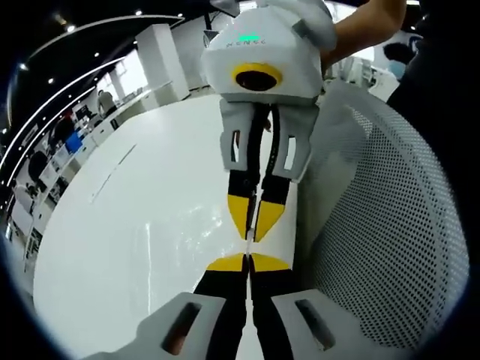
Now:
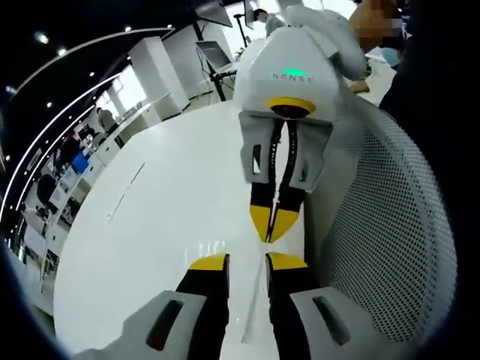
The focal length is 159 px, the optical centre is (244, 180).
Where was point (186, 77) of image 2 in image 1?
[189, 68]
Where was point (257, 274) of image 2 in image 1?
hidden
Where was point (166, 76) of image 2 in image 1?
[170, 65]
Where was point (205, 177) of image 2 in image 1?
[193, 163]
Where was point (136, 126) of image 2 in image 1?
[134, 110]
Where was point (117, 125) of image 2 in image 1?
[115, 108]
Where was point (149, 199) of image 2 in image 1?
[133, 182]
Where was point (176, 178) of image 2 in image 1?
[164, 162]
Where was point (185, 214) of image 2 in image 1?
[167, 200]
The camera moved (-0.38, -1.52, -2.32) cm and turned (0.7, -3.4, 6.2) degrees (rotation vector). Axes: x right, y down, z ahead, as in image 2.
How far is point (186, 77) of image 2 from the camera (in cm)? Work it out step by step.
In image 1: (189, 68)
Lens distortion: too large to triangulate
Depth by eye ≈ 415.5 cm
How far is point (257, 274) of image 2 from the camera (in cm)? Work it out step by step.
In image 1: hidden, so can't triangulate
Depth by eye ≈ 20.1 cm
